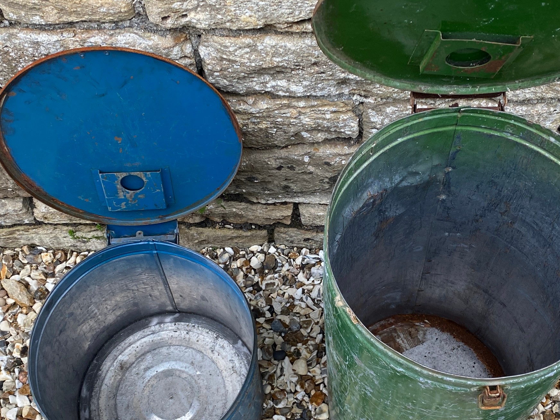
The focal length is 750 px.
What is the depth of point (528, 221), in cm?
134.8
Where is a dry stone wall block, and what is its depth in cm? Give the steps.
Location: (279, 68)
Edges: (200, 52), (408, 93)
Size in pixels = sqrt((408 - 200)^2 + (93 - 52)^2) = 212 px
True size: about 37.0 cm
Depth = focal length * true size / size in pixels = 750 * 37.0 / 212 = 130.9 cm
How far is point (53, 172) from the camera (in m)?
1.330
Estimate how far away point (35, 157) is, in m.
1.304
